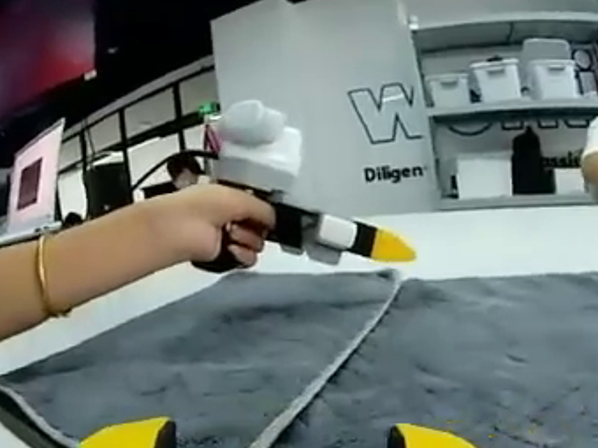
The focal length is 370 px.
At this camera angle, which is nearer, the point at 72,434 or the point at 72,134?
the point at 72,434

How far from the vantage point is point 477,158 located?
2.17 meters

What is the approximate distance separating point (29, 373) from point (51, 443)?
3.71 inches

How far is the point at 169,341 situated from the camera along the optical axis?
0.27 metres

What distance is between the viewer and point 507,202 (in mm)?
1985

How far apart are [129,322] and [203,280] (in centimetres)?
22.5

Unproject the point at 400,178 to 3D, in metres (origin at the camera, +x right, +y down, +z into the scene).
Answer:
(0.782, -0.360, 2.796)

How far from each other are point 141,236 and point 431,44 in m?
2.63

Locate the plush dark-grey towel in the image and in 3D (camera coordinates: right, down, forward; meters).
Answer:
(514, 382), at (0.116, 0.079, 0.159)

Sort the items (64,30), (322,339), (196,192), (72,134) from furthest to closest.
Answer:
(72,134)
(64,30)
(196,192)
(322,339)

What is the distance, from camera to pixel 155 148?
438.9cm

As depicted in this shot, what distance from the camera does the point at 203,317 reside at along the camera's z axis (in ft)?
1.07

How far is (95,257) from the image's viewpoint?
9.09 inches

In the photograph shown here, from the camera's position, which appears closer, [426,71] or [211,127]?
[426,71]

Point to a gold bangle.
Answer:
(43, 276)

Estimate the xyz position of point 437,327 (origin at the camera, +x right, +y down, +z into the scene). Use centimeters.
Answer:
(10.1, 7.3, 25.0)

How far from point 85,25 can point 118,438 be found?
84.4 centimetres

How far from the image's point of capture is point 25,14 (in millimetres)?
638

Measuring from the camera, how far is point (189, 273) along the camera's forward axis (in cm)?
62.9
